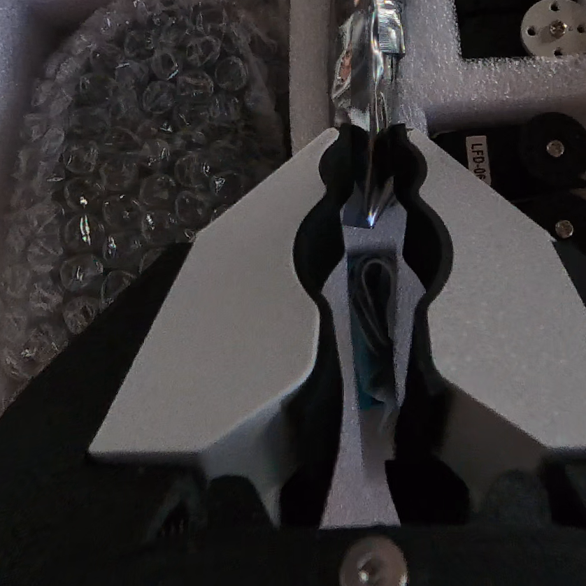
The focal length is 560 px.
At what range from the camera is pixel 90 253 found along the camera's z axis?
157 millimetres

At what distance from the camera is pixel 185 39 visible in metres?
0.158

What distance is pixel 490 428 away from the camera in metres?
0.069

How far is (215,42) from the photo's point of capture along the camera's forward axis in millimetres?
155

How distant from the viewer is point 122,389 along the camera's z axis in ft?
0.260

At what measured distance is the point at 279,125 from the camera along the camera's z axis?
159 millimetres
